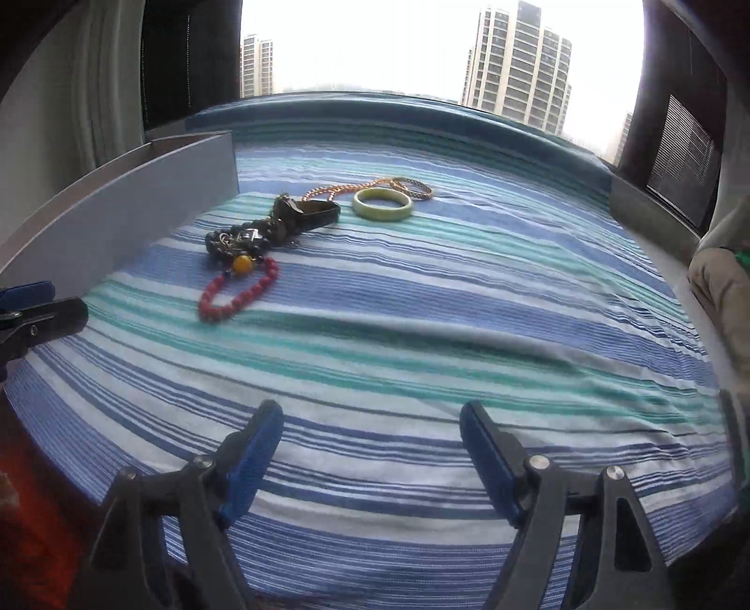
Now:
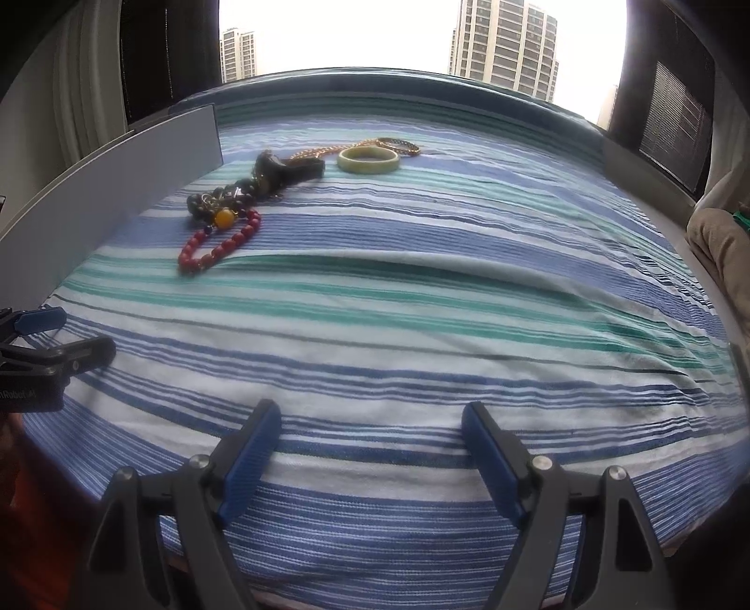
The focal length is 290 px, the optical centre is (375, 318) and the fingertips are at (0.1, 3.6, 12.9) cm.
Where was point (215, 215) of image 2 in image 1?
[234, 259]
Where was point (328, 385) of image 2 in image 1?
[340, 445]
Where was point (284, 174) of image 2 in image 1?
[301, 220]
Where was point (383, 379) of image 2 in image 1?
[387, 443]
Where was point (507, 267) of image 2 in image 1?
[508, 336]
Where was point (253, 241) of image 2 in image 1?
[272, 293]
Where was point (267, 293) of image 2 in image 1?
[287, 353]
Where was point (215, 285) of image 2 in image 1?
[236, 338]
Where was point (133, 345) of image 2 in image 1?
[158, 388]
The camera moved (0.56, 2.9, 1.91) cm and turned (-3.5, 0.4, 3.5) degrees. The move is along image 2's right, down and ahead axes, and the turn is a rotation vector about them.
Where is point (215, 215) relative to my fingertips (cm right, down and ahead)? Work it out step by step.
Same point in image 1: (234, 259)
Lens distortion: too large to triangulate
Estimated depth ≈ 20.8 cm
Right of the camera ≈ -13.6 cm
Down from the camera ≈ -8.8 cm
Offset = (right, down, depth) - fingertips = (-13.6, -8.8, 20.8) - (0.1, 3.6, 12.9) = (-13.7, -12.4, 7.9) cm
If I closed now, would that point be between the fingertips? no
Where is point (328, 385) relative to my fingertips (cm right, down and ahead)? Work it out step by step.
Same point in image 1: (340, 445)
Lens distortion: too large to triangulate
Estimated depth ≈ 12.4 cm
Right of the camera = (x - centre x) × depth / focal length = (328 - 375) × 12.4 / 290 = -2.0 cm
Down from the camera = (y - centre y) × depth / focal length = (385 - 318) × 12.4 / 290 = 2.9 cm
Offset = (right, down, depth) - fingertips = (-2.0, 2.9, 12.4) - (0.1, 3.6, 12.9) = (-2.1, -0.7, -0.5) cm
If I closed now, would that point be between the fingertips? maybe
